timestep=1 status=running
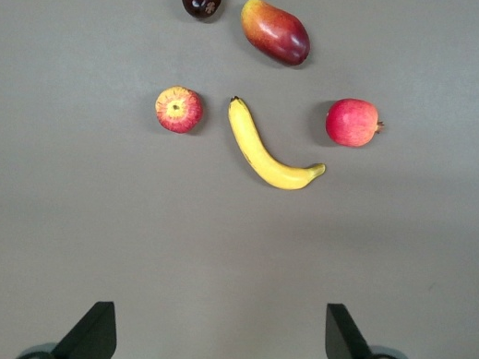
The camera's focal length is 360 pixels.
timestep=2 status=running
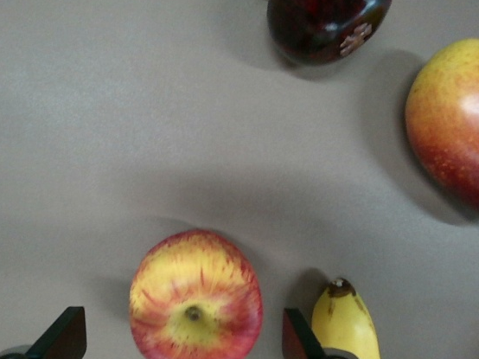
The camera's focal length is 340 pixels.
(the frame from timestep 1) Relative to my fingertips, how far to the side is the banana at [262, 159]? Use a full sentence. Measured left/right from the fingertips, the banana at [262, 159] sits 4.1 centimeters to the right.
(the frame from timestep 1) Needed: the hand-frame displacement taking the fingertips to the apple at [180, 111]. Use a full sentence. Relative to the gripper's fingertips, the apple at [180, 111] is positioned 8.5 centimeters to the left, 14.3 centimeters up and 38.9 centimeters forward.
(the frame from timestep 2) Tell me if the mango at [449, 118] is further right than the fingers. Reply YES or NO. YES
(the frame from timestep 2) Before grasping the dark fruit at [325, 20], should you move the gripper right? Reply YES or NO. YES
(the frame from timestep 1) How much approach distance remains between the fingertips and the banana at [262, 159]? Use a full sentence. The fingertips would draw even with the banana at [262, 159] after a forward move of 42.0 centimeters.
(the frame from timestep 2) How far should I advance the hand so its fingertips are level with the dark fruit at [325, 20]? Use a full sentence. Looking down the gripper's axis, the fingertips are behind the dark fruit at [325, 20] by 0.8 centimeters.
